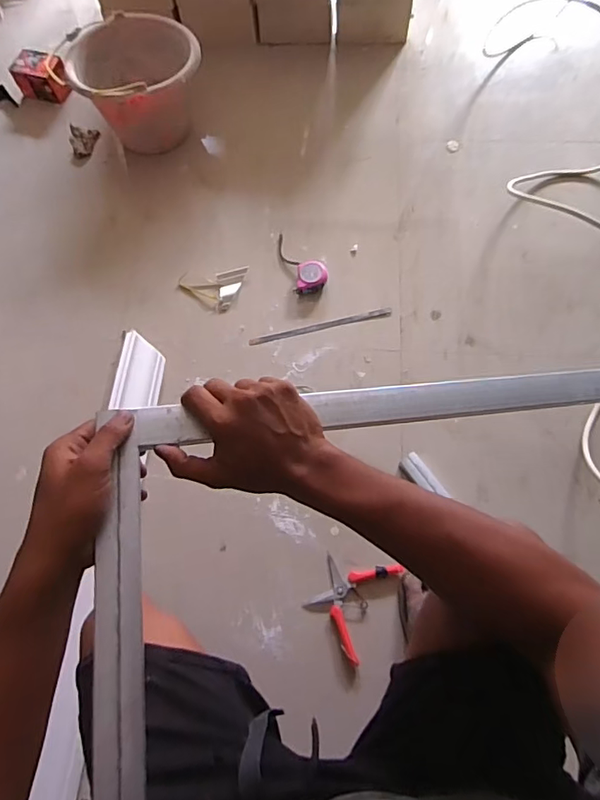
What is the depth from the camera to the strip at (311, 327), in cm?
104.3
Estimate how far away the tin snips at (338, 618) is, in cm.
84.4
